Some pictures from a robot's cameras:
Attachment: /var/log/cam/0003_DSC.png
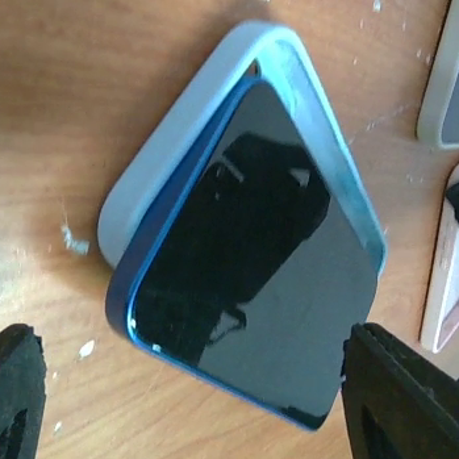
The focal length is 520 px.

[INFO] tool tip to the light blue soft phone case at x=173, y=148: 4.5 centimetres.
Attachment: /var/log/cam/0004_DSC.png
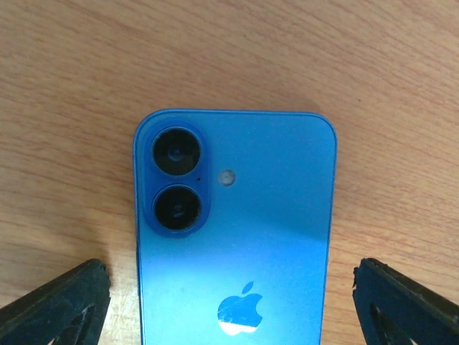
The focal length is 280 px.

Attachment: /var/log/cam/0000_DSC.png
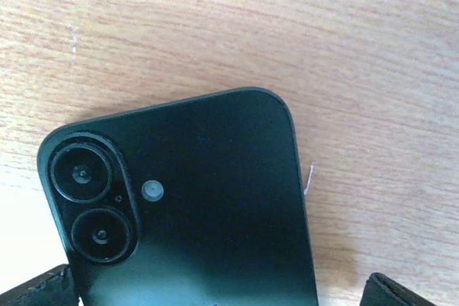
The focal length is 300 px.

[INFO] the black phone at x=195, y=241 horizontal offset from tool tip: Left: 0.8 centimetres.
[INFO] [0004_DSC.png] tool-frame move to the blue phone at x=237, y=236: Right: 0.2 centimetres / up: 1.0 centimetres / forward: 0.8 centimetres.
